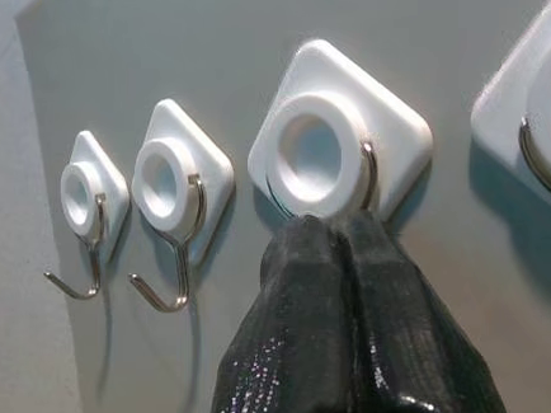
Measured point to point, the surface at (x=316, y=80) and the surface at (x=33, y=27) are nineteen centimetres apart.
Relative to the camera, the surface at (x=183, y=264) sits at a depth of seventeen centimetres.
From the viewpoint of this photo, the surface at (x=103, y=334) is twenty-three centimetres away.
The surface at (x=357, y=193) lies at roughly eleven centimetres from the camera.
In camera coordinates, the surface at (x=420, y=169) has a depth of eleven centimetres.
